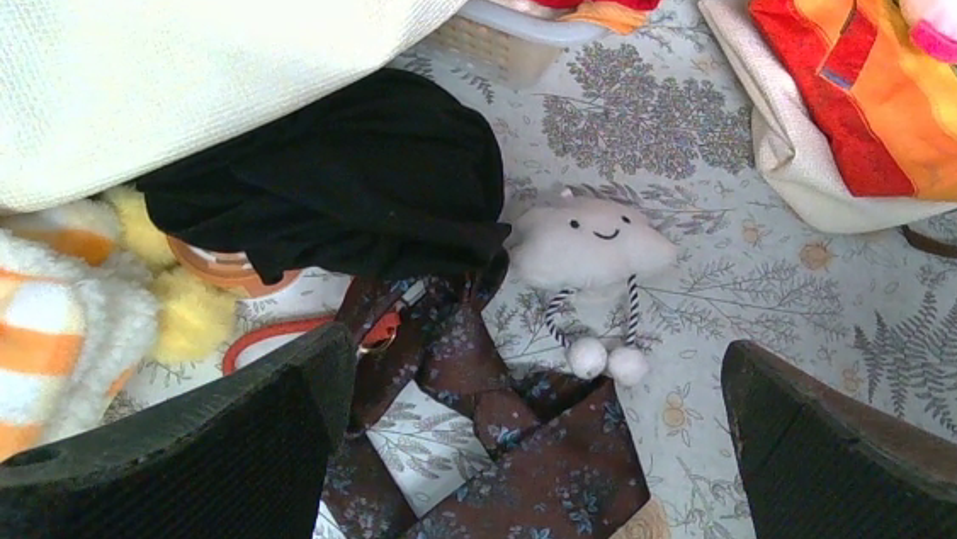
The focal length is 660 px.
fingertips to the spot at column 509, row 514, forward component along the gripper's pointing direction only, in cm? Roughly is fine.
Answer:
approximately 2 cm
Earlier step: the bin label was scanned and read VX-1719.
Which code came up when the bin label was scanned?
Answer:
VX-1719
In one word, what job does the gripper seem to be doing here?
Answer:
Sorting
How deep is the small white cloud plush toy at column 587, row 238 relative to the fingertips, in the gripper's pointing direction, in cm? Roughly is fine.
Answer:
approximately 15 cm
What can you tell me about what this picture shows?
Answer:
Two dark gripper fingers reach over a plant-patterned surface holding a white smiling plush with striped cord legs, a dark floral fabric, a black cloth, cream fabric items and some orange and yellow soft things.
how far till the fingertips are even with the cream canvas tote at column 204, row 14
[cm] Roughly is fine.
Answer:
approximately 17 cm
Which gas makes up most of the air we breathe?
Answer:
Nitrogen
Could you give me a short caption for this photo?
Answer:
A smiling plush toy lies among fabrics and soft items on a botanical-print surface.
